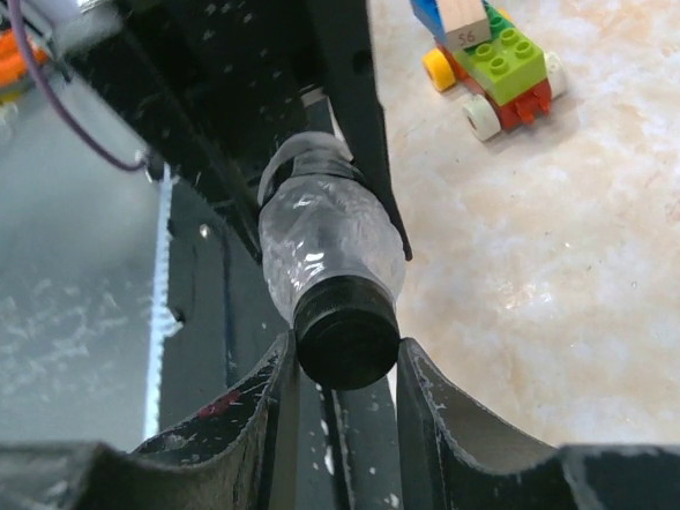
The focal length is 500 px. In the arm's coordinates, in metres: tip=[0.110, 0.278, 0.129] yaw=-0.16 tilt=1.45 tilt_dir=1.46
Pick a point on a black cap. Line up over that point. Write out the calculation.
Black cap: at (346, 331)
Spot straight below the gripper: (353, 349)
Offset right in the picture: about 0.006 m
Offset up in the picture: about -0.003 m
Picture right, in the arm's axes = (cos(yaw), sin(yaw)) = (cos(-0.16), sin(-0.16)) = (0.987, -0.159)
Picture up, in the arm's axes = (-sin(yaw), cos(yaw)) = (0.159, 0.987)
Move = offset right * picture right + offset up * picture up = 0.006 * (0.987, -0.159) + (-0.003) * (0.159, 0.987) = (0.005, -0.004) m
Target = tip + move = (0.110, 0.278) + (0.005, -0.004) = (0.115, 0.274) m
Distance to move = sqrt(0.005^2 + (-0.004)^2) = 0.006 m
Already lined up (within 0.02 m)? 0.006 < 0.02, so yes
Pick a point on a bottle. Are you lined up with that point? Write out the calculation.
Bottle: at (330, 237)
Spot straight below the gripper: (353, 349)
Offset right in the picture: about -0.002 m
Offset up in the picture: about 0.034 m
Picture right, in the arm's axes = (cos(yaw), sin(yaw)) = (cos(-0.16), sin(-0.16)) = (0.987, -0.159)
Picture up, in the arm's axes = (-sin(yaw), cos(yaw)) = (0.159, 0.987)
Move = offset right * picture right + offset up * picture up = -0.002 * (0.987, -0.159) + 0.034 * (0.159, 0.987) = (0.003, 0.034) m
Target = tip + move = (0.110, 0.278) + (0.003, 0.034) = (0.113, 0.312) m
Distance to move = sqrt(0.003^2 + 0.034^2) = 0.034 m
Lined up (within 0.02 m)? 0.034 >= 0.02, so no
